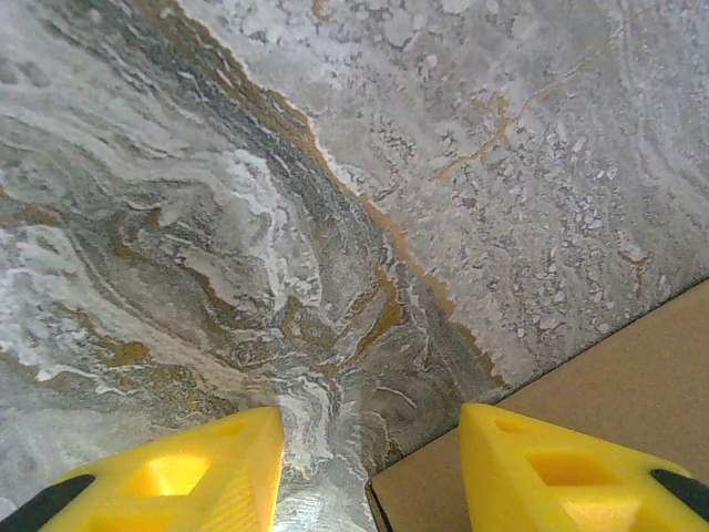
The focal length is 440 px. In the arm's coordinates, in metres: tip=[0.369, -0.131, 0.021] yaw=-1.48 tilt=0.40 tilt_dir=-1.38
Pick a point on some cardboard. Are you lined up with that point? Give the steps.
Cardboard: pixel (632, 392)
Spot straight below the gripper: (353, 408)
Error right in the image ≈ 0.066 m
Error up in the image ≈ -0.002 m
Image right, in the arm's axes = (cos(yaw), sin(yaw)) = (cos(-1.48), sin(-1.48)) = (0.091, -0.996)
Image up, in the arm's axes = (-sin(yaw), cos(yaw)) = (0.996, 0.091)
Move = error right · image right + error up · image up = 0.066 · (0.091, -0.996) + (-0.002) · (0.996, 0.091) = (0.004, -0.066) m
New position = tip + move = (0.369, -0.131) + (0.004, -0.066) = (0.373, -0.197) m
Length of the move = √(0.004² + (-0.066)²) = 0.066 m
Lined up (within 0.02 m)? 0.066 ≥ 0.02, so no
